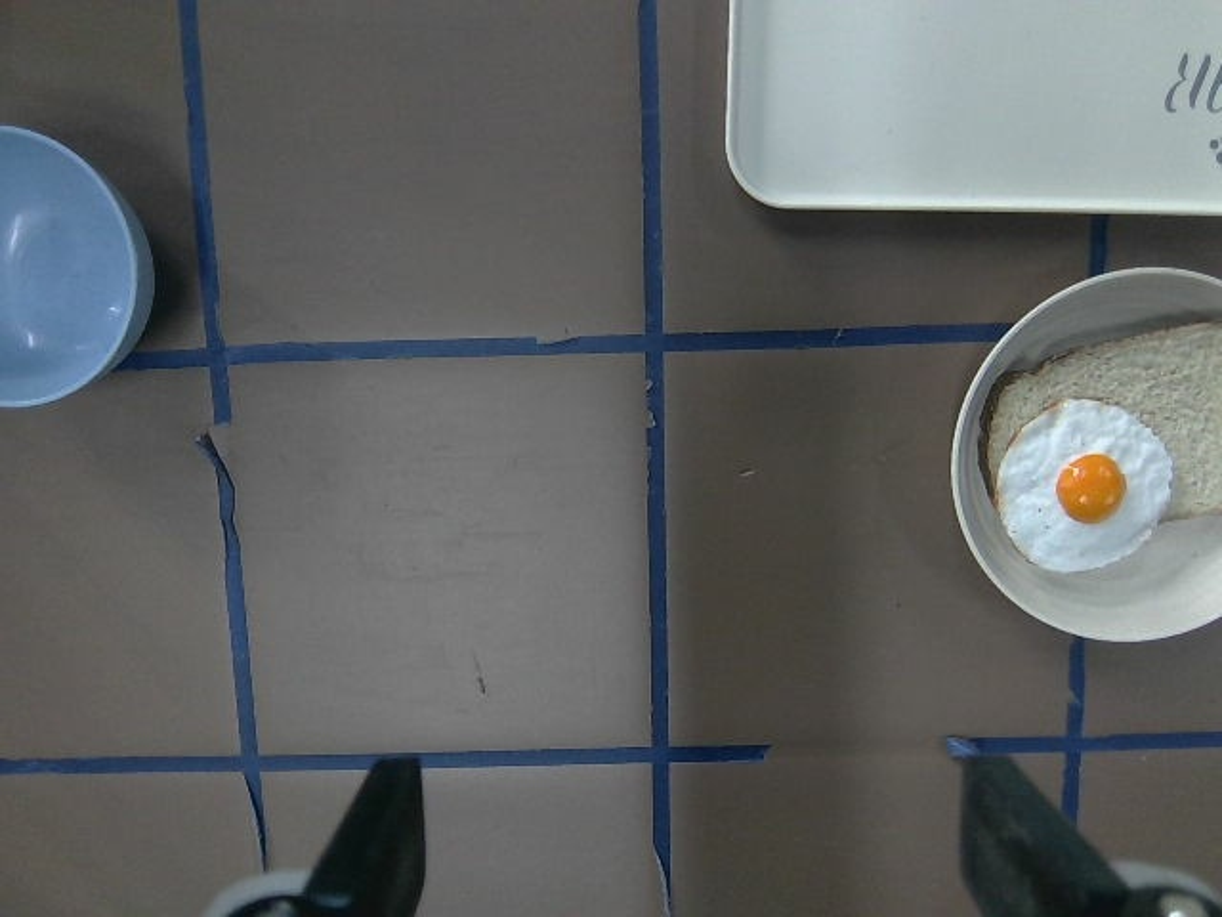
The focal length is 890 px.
* **the fried egg near [1083, 476] - width:** 0.090 metres
* **sensor-to-fried egg near [1083, 476] distance:** 0.459 metres
